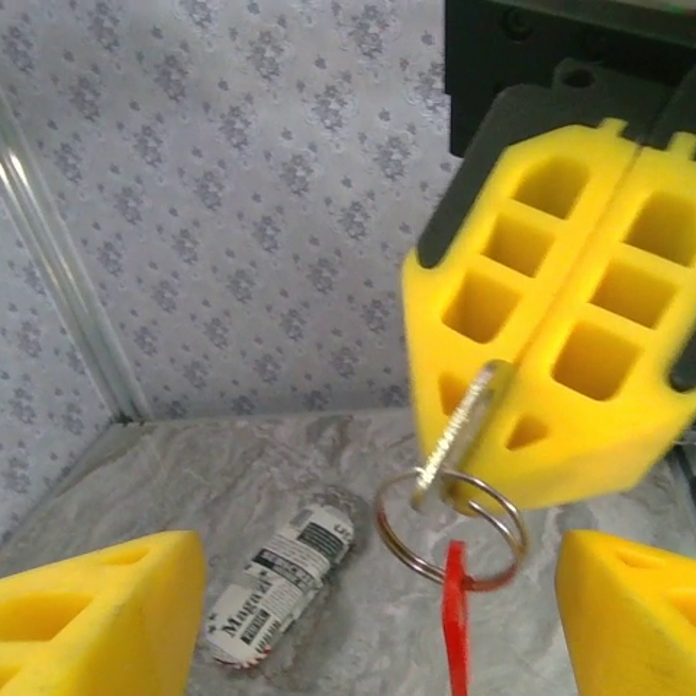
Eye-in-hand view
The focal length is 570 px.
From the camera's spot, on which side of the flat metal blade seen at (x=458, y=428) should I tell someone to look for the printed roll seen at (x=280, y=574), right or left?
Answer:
Left
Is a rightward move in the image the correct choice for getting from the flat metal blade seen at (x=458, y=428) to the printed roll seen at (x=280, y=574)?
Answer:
No
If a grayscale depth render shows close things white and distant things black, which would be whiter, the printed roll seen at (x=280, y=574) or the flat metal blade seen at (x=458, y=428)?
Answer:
The flat metal blade
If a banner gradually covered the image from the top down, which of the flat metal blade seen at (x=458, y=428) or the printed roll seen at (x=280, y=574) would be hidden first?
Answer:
The flat metal blade
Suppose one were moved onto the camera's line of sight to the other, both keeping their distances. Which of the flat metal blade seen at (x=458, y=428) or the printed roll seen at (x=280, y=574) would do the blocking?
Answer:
The flat metal blade
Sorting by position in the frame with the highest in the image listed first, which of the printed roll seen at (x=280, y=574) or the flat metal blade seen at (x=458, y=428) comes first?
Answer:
The flat metal blade
